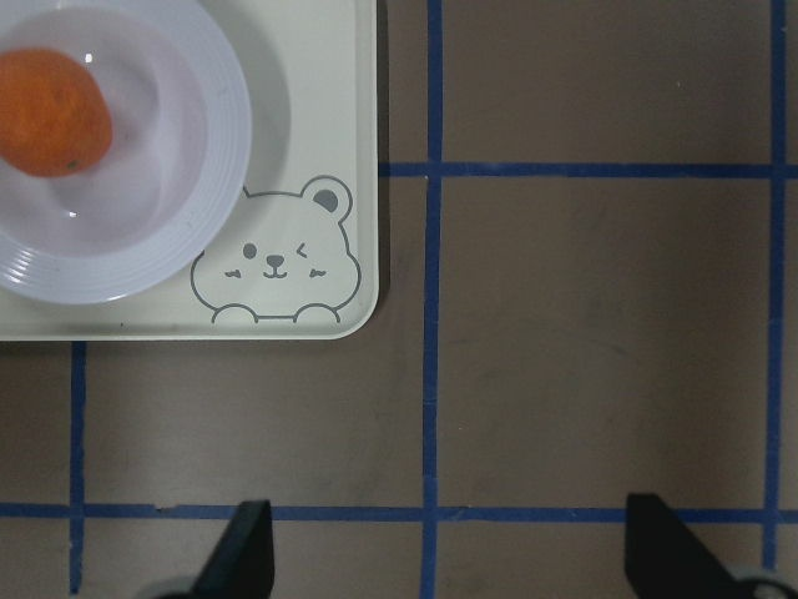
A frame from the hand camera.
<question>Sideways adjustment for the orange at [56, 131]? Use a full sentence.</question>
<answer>The off-center distance of the orange at [56, 131] from the gripper centerline is 21.8 cm to the left.</answer>
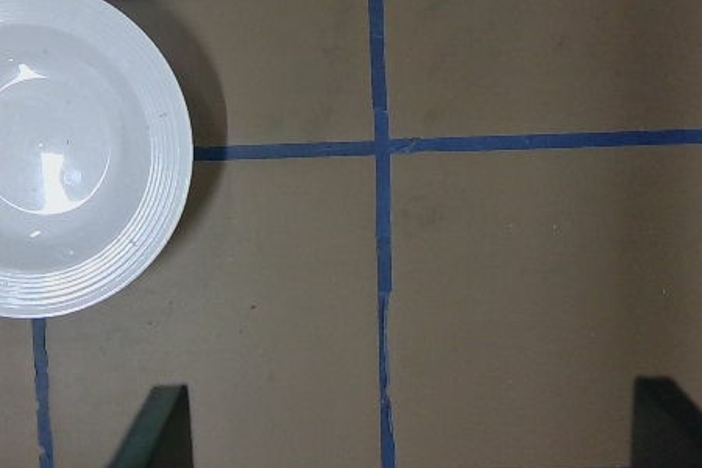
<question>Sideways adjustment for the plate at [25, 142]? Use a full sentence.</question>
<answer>The off-center distance of the plate at [25, 142] from the gripper centerline is 23.9 cm to the left.</answer>
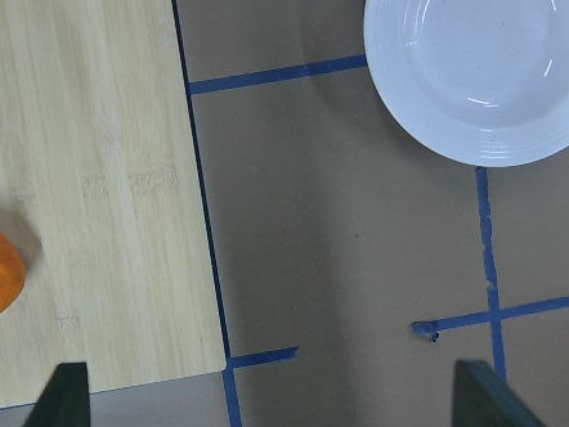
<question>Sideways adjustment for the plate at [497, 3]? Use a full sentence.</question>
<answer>The off-center distance of the plate at [497, 3] from the gripper centerline is 21.3 cm to the right.</answer>
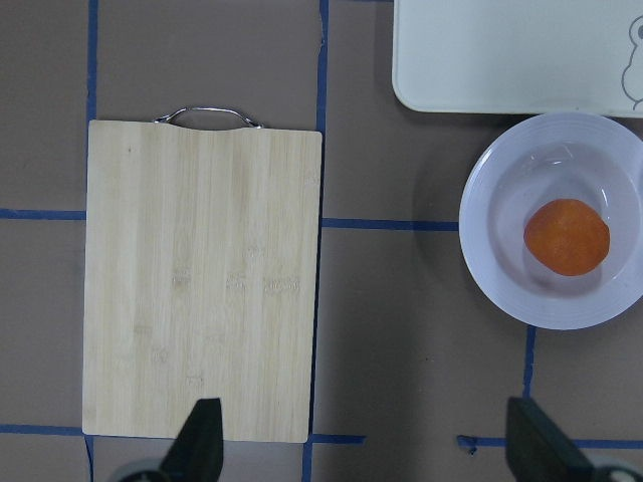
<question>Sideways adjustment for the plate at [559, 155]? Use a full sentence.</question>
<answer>The off-center distance of the plate at [559, 155] from the gripper centerline is 22.9 cm to the right.</answer>
